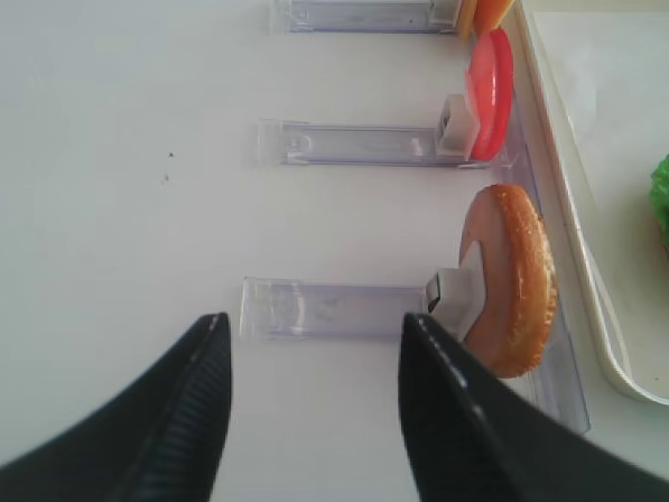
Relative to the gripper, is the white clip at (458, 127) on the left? no
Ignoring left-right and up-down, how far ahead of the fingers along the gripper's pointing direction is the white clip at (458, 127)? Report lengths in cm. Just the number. 24.8
